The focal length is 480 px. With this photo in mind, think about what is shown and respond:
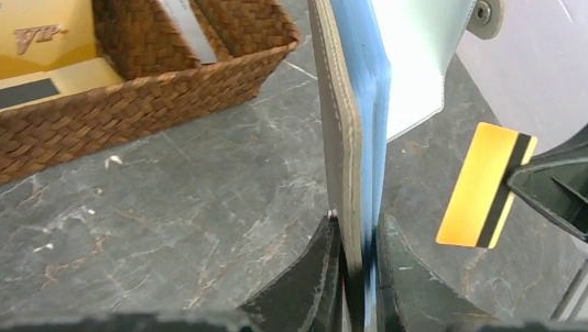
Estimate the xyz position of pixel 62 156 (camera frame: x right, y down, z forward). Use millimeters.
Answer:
(-138, -6, 310)

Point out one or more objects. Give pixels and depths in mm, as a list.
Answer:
- gold card (19,34): 319 mm

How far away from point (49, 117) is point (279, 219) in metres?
0.186

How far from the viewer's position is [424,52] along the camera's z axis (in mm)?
164

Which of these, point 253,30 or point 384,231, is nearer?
point 384,231

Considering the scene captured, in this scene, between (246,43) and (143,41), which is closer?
(143,41)

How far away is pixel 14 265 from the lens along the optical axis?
0.928ft

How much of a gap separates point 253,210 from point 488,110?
49.4 cm

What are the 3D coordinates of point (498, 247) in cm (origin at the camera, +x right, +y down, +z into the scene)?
(25.1, 10.1, 55.4)

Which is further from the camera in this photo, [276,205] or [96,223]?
[276,205]

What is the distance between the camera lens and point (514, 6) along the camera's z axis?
2.292 feet

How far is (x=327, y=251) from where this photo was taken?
0.112 metres

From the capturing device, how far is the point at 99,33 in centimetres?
37.1

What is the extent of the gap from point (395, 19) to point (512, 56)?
0.657 metres

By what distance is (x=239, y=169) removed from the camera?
1.301ft

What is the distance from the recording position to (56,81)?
338 millimetres

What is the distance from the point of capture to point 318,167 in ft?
1.465
